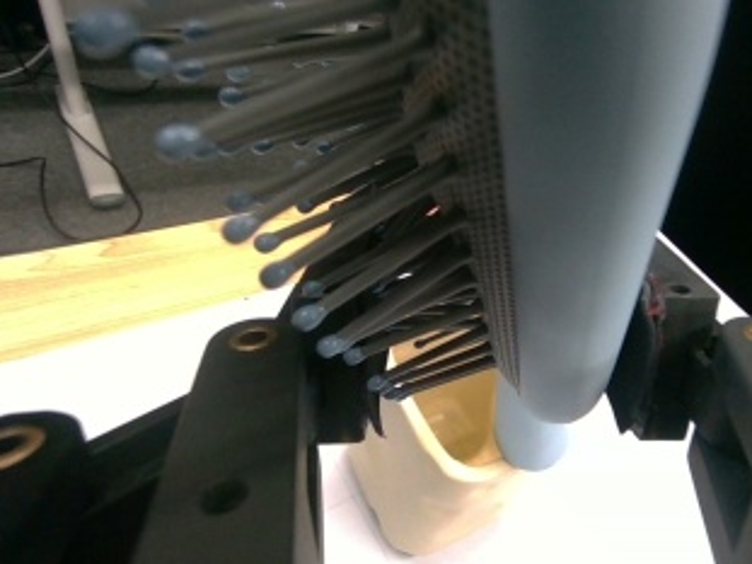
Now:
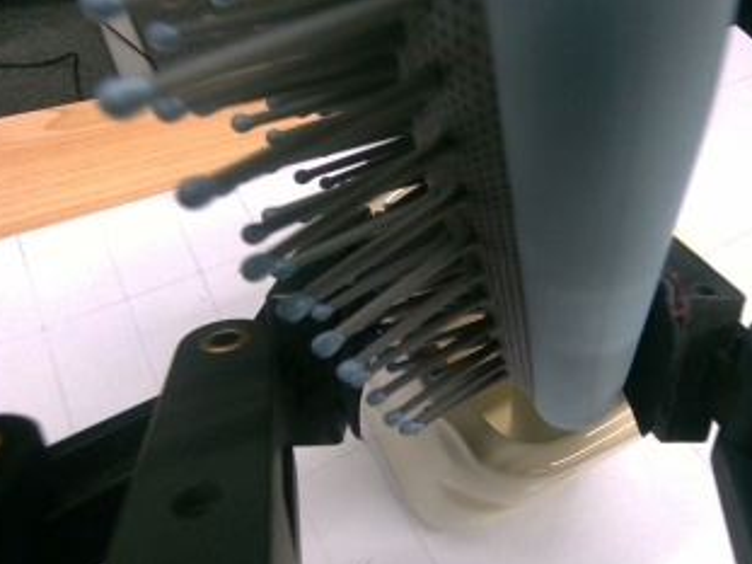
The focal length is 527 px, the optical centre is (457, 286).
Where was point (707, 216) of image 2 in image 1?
hidden
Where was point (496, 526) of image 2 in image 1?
[445, 555]
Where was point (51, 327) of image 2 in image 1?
[119, 410]
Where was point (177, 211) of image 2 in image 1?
[210, 324]
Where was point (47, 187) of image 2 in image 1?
[101, 302]
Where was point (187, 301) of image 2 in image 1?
hidden
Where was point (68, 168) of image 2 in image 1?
[118, 287]
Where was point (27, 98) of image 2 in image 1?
out of view
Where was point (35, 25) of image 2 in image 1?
[2, 129]
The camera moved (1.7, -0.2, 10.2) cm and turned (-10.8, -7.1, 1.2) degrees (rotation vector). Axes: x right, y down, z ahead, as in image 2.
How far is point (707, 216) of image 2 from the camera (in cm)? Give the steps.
Same point in image 1: hidden, so can't triangulate
Depth by eye ≈ 30.3 cm
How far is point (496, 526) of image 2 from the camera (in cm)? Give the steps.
Same point in image 1: (445, 555)
Lens distortion: small
With the camera's turn undone = (445, 555) rotated by (10.8, 7.1, -1.2) degrees = (513, 440)
Parallax in y = 440 − 526 = -86 px
Pixels from centre = 440 − 286 = 154 px
Depth = (focal length × move down − pixels from centre × move ahead) ÷ parallax = (527 × (-0.2) − 154 × 10.2) ÷ (-86) = (-105.4 − 1570.8) ÷ (-86) = -1676.2 ÷ (-86) = 19.5 cm
